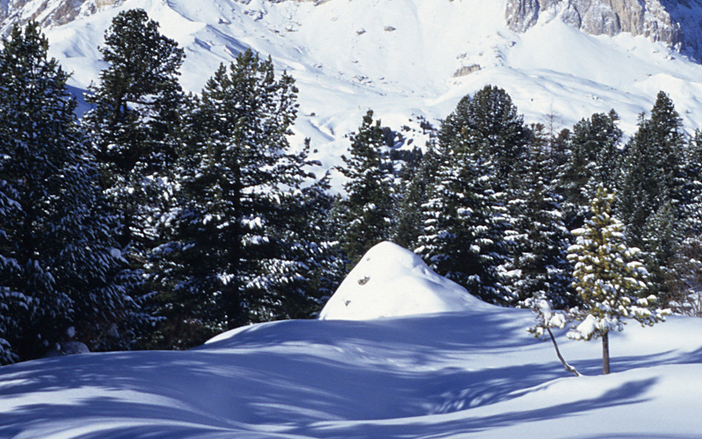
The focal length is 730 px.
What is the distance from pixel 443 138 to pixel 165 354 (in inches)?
1744

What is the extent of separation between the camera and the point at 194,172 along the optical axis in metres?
27.4

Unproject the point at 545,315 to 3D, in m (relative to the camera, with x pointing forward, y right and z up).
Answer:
(16.96, 4.65, -2.28)

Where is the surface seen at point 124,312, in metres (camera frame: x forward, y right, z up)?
(23.26, -6.73, -2.77)

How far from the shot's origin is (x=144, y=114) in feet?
96.1

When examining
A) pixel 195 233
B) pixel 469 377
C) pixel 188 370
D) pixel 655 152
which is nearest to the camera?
pixel 188 370

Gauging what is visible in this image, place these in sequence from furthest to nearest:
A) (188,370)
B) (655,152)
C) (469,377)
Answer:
(655,152) → (469,377) → (188,370)

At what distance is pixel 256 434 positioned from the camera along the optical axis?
34.3 feet

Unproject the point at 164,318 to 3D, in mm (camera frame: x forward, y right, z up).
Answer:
(27880, -6663, -3554)

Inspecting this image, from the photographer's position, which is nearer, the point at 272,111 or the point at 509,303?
the point at 272,111

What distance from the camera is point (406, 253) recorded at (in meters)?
29.9

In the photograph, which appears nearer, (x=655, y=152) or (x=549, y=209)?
(x=549, y=209)

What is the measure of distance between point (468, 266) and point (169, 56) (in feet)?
54.7

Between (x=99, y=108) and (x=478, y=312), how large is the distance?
15885 mm

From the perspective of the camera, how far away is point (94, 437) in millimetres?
10040

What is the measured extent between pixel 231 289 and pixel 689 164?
43683mm

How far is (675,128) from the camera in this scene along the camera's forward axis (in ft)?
213

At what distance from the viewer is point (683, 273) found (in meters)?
38.2

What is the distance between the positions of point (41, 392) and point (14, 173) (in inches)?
367

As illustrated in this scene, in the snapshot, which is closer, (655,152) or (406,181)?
(655,152)

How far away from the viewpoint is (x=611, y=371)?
64.9 ft

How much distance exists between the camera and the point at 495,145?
53892 mm

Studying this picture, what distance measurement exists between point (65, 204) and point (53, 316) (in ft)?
9.94
